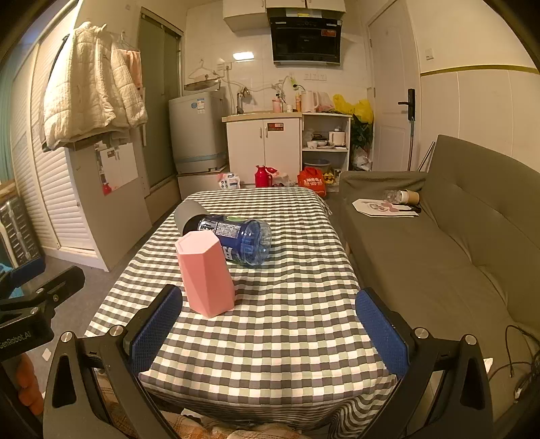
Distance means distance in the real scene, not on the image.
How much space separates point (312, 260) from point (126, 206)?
56.38 inches

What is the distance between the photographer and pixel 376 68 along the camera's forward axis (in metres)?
1.47

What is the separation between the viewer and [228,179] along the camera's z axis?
1906 mm

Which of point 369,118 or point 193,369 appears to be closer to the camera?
point 193,369

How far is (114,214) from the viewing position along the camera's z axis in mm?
1105

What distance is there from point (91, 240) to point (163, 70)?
1770 millimetres

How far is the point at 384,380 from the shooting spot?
14.3 centimetres

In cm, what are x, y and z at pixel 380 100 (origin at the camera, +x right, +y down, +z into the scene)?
(110.2, -125.4, 157.2)

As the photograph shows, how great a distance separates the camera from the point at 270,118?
5.721 ft

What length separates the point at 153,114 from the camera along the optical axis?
4.849ft

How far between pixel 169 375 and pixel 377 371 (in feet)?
0.71

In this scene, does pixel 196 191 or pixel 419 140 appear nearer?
pixel 419 140

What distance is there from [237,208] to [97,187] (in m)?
1.06

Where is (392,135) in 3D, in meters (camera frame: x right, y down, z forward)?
(1.086, -0.808, 1.488)

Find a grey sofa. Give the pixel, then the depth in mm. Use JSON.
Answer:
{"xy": [439, 243], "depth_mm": 669}

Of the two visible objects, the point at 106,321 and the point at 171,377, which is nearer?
the point at 171,377

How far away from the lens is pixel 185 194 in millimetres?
2043

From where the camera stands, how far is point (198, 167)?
75.30 inches
